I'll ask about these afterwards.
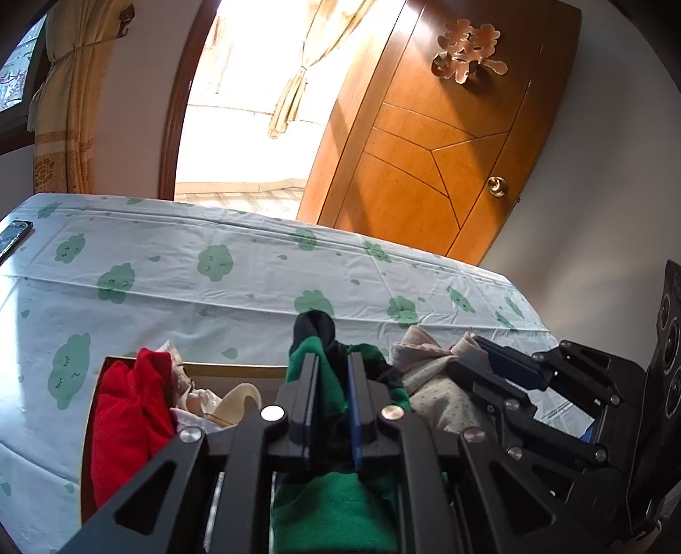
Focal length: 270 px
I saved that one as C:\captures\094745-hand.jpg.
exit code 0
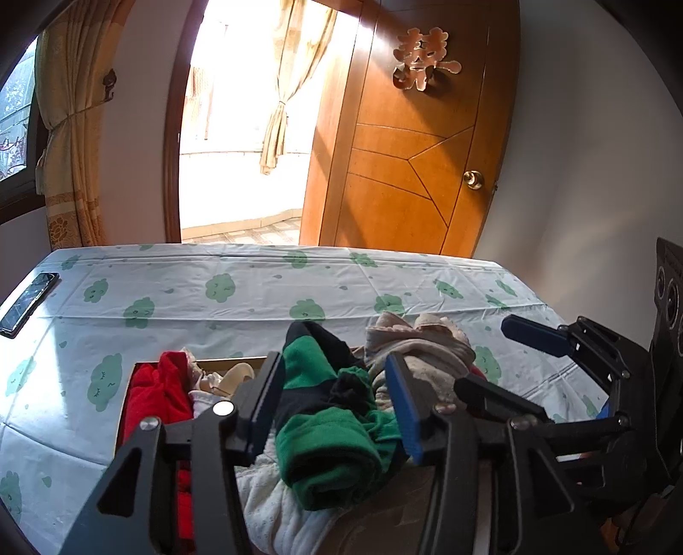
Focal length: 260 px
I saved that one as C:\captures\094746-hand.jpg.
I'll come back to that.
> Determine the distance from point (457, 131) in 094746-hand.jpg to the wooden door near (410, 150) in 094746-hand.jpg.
Just about 22.4 cm.
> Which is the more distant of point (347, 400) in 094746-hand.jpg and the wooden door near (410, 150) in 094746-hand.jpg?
I'd go with the wooden door near (410, 150) in 094746-hand.jpg.
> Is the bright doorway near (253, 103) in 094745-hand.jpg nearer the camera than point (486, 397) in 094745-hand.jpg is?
nope
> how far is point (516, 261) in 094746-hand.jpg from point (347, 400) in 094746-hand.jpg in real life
Roughly 96.9 cm in a straight line.
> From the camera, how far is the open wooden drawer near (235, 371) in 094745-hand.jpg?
Maybe 17.0 cm.
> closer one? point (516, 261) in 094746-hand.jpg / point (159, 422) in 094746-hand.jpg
Point (159, 422) in 094746-hand.jpg is closer.
